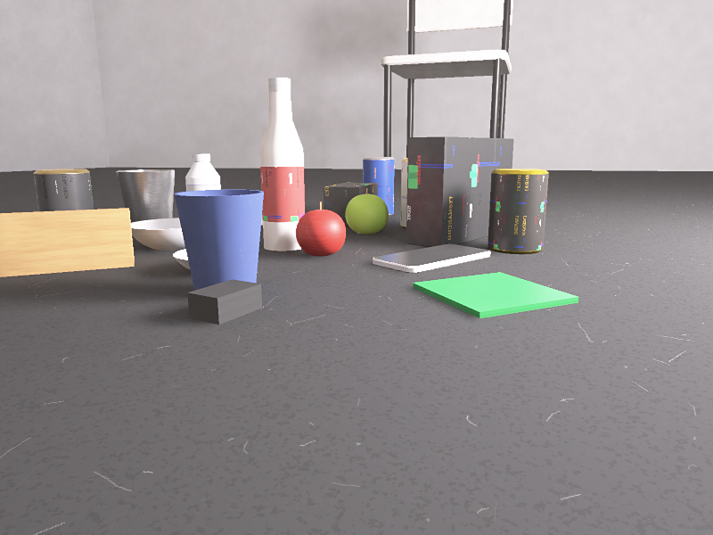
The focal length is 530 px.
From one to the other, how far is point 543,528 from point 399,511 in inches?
2.10

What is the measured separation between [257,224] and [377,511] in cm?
34.1

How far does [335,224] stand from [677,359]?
0.417m

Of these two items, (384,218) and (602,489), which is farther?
(384,218)

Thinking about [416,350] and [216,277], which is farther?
[216,277]

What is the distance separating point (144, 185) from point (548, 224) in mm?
710

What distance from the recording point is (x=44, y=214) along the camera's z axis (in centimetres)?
60.8

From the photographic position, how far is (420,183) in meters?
0.752

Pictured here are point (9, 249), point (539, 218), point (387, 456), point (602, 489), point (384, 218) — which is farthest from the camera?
point (384, 218)

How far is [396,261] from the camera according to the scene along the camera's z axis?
0.622 meters

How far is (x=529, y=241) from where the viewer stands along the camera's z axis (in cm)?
69.7

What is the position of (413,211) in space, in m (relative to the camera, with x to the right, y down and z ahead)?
(0.082, -0.081, 0.768)

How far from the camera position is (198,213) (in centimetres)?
47.0

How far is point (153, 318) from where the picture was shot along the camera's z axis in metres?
0.442

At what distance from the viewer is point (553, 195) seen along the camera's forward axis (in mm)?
1588

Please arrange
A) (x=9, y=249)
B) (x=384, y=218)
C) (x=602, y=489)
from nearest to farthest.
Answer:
(x=602, y=489) < (x=9, y=249) < (x=384, y=218)

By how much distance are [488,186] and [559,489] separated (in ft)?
2.164

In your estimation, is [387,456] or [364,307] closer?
[387,456]

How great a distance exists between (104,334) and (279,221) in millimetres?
355

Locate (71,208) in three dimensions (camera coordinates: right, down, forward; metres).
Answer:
(-0.418, -0.087, 0.776)

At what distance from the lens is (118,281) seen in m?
0.569

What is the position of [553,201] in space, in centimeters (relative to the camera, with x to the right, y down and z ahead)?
(52.3, -17.4, 140.1)

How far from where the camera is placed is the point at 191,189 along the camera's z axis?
0.929 metres
